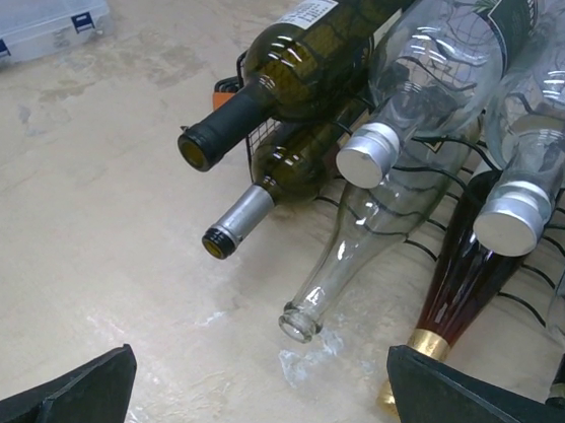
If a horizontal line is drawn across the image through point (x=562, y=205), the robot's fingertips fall below it.
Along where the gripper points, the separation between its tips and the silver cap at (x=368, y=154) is 151 mm.
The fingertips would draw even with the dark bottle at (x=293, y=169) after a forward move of 254 mm.
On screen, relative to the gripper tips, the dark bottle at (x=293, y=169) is higher.
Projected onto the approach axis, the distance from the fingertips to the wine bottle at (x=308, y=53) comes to 242 mm.
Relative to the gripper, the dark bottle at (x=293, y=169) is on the right.
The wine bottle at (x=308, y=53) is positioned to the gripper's right.
